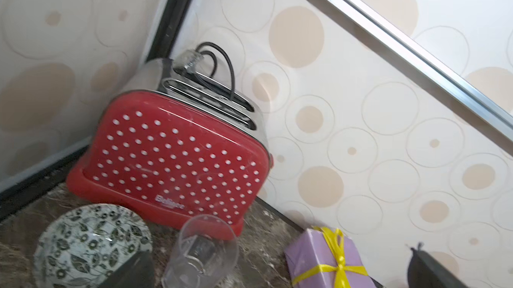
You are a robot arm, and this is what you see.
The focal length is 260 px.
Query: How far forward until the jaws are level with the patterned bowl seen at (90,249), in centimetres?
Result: 15.9
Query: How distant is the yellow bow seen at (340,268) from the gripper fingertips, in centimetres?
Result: 40.8
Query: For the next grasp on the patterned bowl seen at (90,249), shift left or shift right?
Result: left
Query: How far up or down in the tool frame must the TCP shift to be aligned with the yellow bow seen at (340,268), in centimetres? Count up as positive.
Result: -32.4
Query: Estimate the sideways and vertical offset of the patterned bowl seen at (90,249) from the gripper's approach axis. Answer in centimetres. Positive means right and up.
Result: -23.9, -19.5
